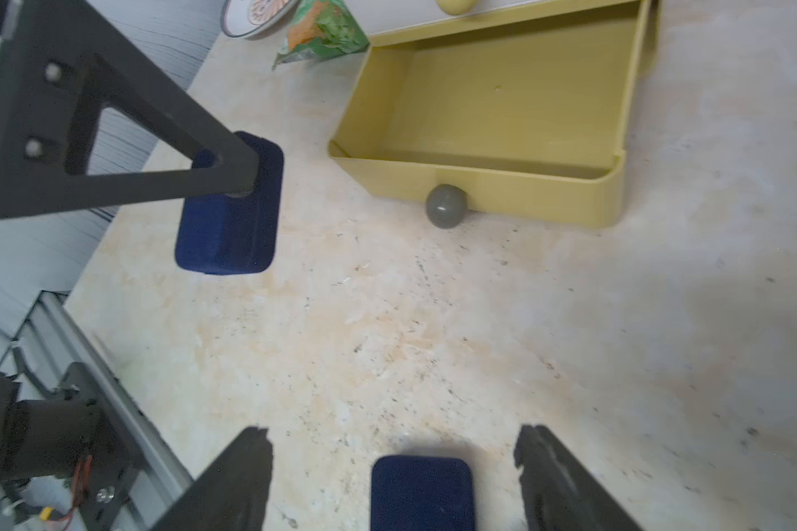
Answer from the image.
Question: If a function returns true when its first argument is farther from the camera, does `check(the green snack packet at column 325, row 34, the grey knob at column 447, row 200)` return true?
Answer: Yes.

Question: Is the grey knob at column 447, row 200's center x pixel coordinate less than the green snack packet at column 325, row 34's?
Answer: No.

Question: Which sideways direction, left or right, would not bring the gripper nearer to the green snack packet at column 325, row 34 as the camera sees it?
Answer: Right.

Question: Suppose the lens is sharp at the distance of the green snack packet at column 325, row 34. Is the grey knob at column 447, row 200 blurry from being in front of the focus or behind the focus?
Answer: In front of the focus.

